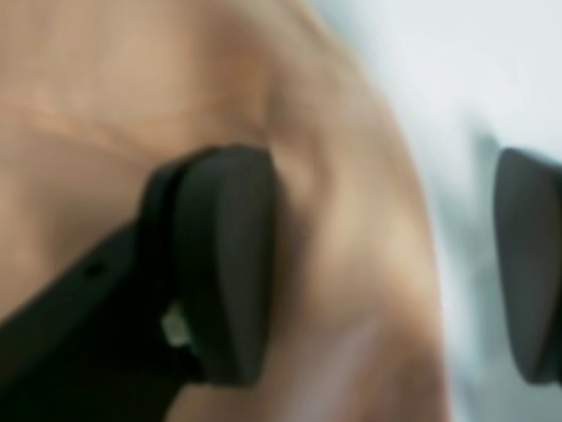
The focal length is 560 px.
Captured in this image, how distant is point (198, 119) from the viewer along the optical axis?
0.414 ft

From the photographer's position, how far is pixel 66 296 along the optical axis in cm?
7.9

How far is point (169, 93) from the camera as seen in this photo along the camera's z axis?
12.8cm

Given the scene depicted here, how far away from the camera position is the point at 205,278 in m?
0.085

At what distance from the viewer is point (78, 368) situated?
0.073m

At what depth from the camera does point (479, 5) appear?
128 millimetres

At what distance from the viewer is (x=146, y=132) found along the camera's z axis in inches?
5.12

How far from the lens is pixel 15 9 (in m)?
0.135
